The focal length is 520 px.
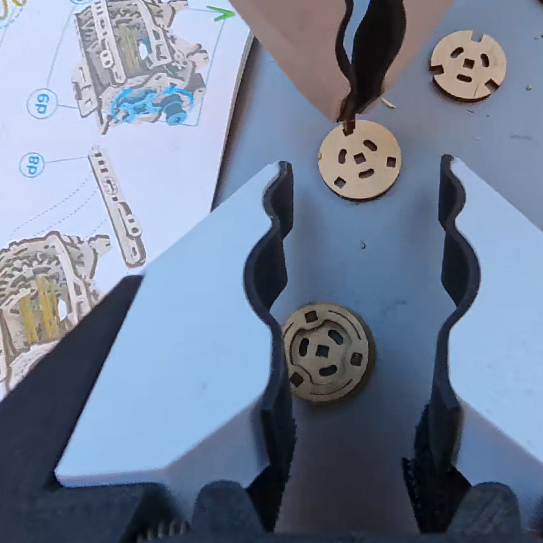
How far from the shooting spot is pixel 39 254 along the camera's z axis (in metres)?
0.176

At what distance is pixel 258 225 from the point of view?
107 millimetres

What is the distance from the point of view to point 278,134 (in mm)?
165

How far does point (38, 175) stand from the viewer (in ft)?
0.584
